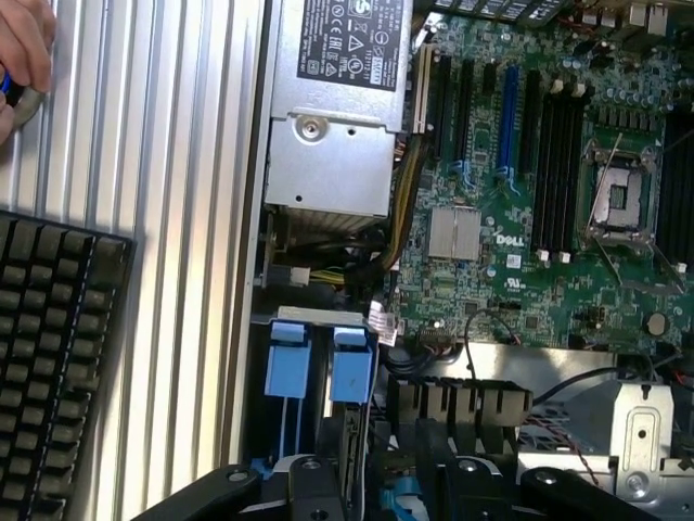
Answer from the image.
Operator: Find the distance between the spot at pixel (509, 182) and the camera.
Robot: 0.369 m
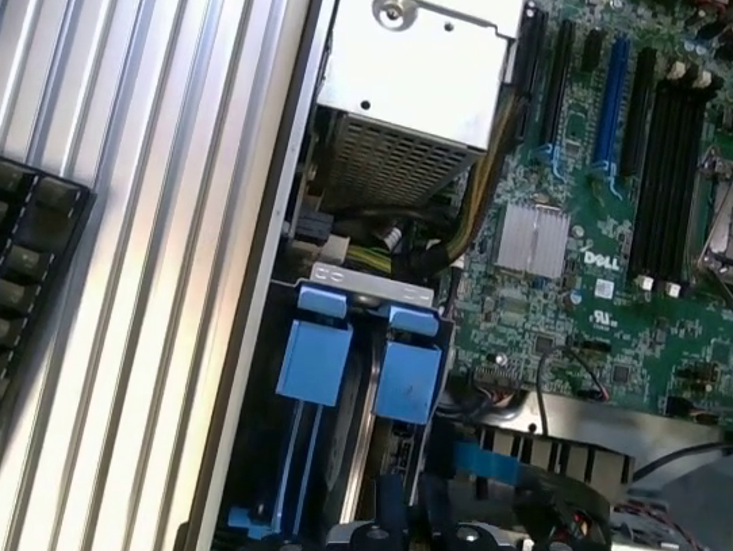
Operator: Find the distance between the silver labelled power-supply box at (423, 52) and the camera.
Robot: 0.185 m
